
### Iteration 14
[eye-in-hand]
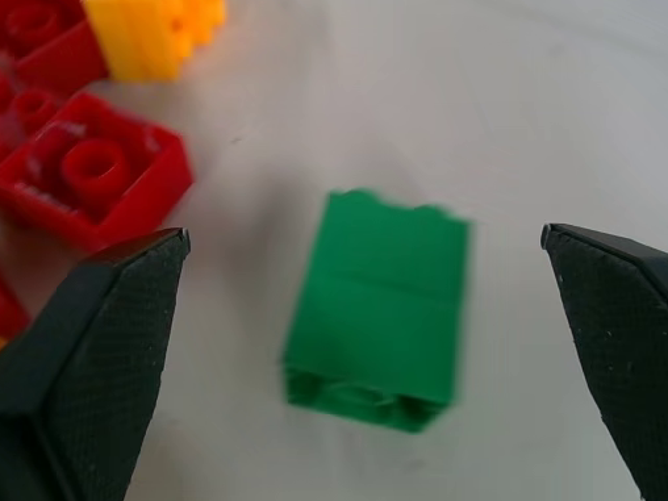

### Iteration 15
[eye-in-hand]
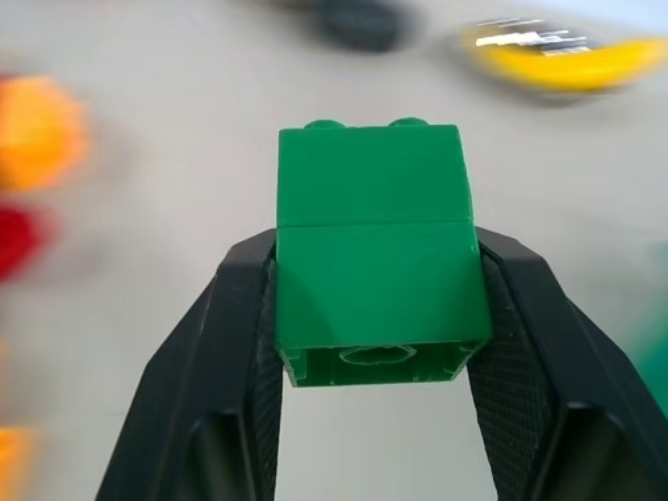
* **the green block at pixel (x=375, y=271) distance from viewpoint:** 82 millimetres
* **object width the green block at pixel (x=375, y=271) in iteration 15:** 33 millimetres
